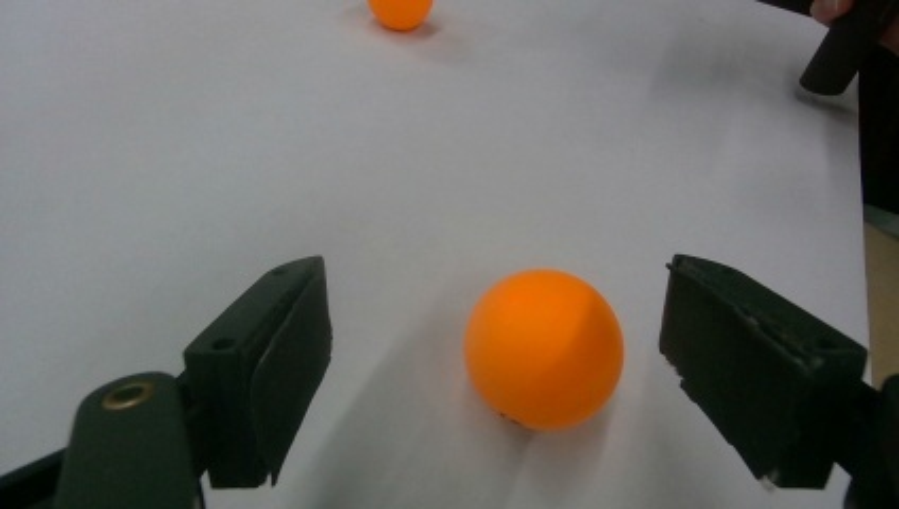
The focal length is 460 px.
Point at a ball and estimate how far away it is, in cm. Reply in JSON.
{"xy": [545, 350], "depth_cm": 10.5}
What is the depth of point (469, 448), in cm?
12.2
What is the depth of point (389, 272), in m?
0.158
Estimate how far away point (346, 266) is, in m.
0.157
